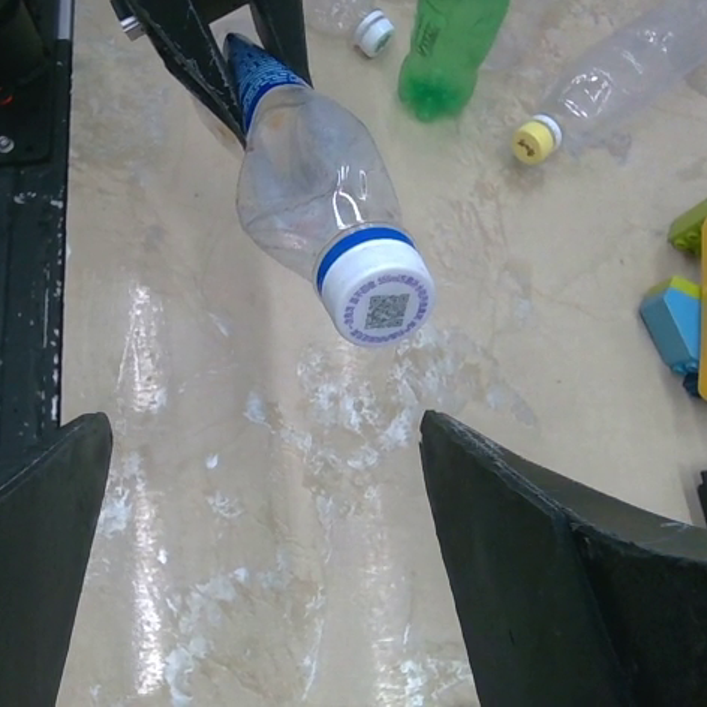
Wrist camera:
Laterally, the white cap at <372, 36> lies away from the gripper tips by nine centimetres right.
Seen from the wrist camera, the yellow cap at <532, 146> is offset from the fingertips by twenty centimetres right.
